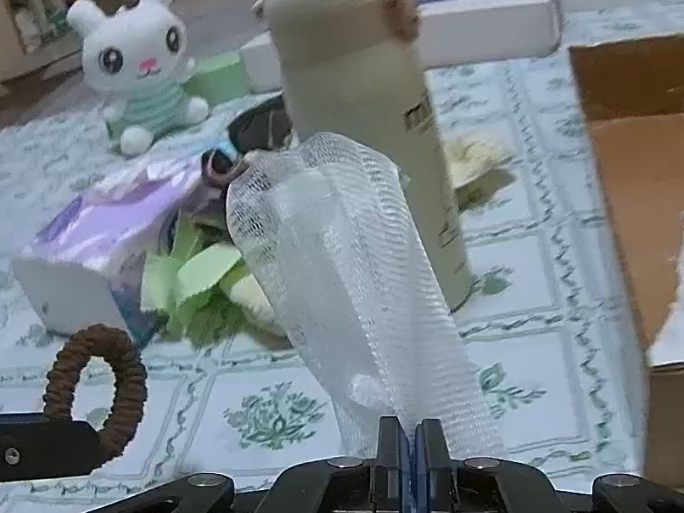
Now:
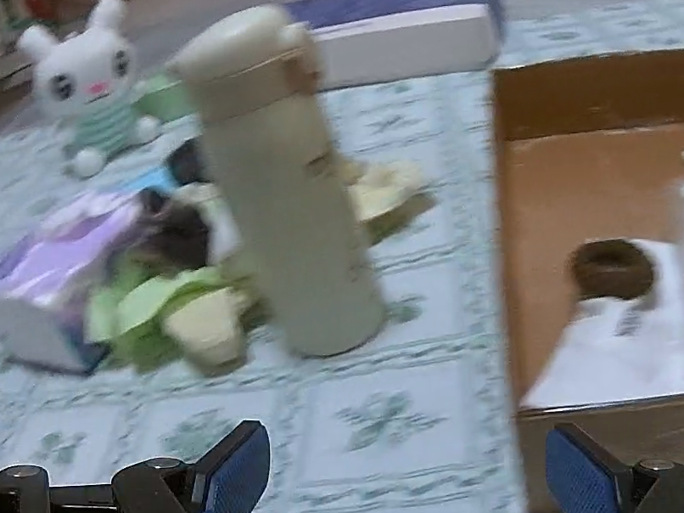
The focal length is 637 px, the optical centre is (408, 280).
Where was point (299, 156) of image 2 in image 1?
[395, 105]
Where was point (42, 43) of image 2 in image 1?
[91, 16]
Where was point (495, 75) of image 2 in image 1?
[574, 53]
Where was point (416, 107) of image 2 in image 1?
[483, 89]
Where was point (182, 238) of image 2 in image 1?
hidden
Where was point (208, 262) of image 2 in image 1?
hidden
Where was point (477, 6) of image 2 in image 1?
out of view
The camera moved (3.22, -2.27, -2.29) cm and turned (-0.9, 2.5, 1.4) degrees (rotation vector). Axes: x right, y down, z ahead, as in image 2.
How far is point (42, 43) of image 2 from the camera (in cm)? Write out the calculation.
In image 1: (91, 16)
Lens distortion: too large to triangulate
Depth by eye: about 58.1 cm
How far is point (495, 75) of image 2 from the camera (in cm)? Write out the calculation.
In image 1: (574, 53)
Lens distortion: too large to triangulate
Depth by eye: about 47.1 cm
